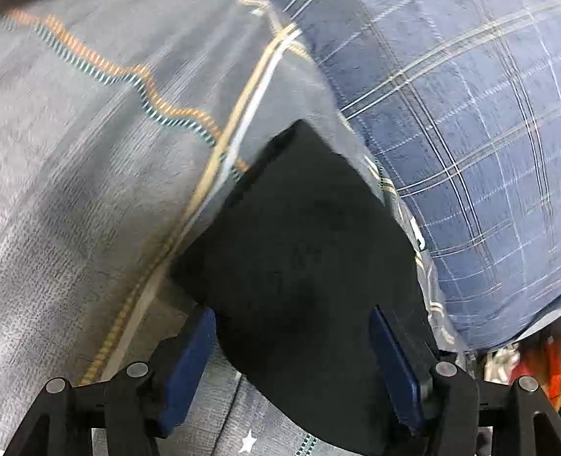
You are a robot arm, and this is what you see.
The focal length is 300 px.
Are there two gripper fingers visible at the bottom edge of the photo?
Yes, two dark gripper fingers are visible there.
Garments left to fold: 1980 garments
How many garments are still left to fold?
There are 1980 garments left to fold.
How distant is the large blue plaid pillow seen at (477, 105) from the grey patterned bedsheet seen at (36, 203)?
45.1 centimeters.
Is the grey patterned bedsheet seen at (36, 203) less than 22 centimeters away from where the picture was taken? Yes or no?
Yes.
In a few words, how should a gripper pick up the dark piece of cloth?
Pinch a raised fold and lift gently.
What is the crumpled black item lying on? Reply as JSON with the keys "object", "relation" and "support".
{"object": "crumpled black cloth", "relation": "on", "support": "grey patterned sheet"}
